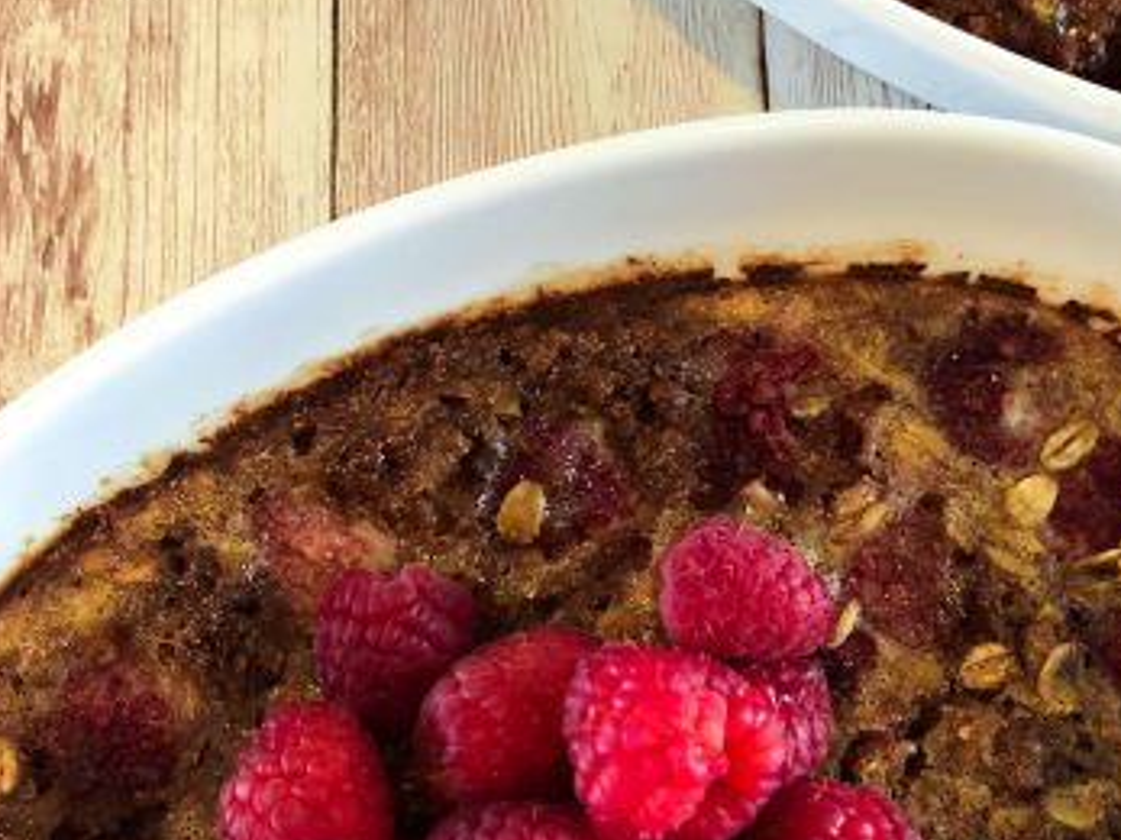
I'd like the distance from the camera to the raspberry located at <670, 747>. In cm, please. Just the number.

31.7

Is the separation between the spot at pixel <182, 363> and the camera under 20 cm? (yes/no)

no

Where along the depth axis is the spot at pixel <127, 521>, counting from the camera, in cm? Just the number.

36.0

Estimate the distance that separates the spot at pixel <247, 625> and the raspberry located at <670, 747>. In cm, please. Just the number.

6.4

